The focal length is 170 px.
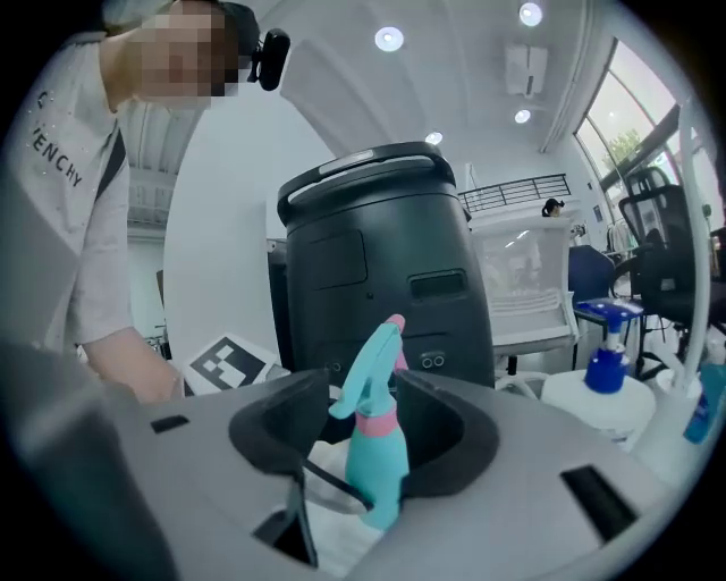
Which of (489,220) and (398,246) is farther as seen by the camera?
(489,220)

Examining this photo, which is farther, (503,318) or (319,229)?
(503,318)

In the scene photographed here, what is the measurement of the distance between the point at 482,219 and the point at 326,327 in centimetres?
590.7

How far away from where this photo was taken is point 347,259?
0.38m

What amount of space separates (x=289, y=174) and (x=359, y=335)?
2145mm

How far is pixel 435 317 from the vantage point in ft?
1.10

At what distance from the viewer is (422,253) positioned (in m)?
0.35

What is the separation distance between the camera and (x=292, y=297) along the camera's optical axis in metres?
0.46

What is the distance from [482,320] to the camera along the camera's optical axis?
1.105 ft

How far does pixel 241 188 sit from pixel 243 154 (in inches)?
4.67

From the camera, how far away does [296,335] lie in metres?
0.45

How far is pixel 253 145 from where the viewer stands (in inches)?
14.55

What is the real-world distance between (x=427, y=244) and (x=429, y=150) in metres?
0.21

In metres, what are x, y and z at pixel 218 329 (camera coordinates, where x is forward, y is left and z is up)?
(0.281, 0.294, -0.086)

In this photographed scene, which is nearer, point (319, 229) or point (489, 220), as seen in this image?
point (319, 229)

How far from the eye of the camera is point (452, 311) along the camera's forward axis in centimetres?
33.2

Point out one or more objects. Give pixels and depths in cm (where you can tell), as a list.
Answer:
- white tub [596, 403]
- large dark machine [373, 255]: 36.8 cm
- blue pump bottle [608, 364]

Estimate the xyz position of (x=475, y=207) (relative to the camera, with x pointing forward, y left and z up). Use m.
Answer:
(4.462, -3.512, 2.507)
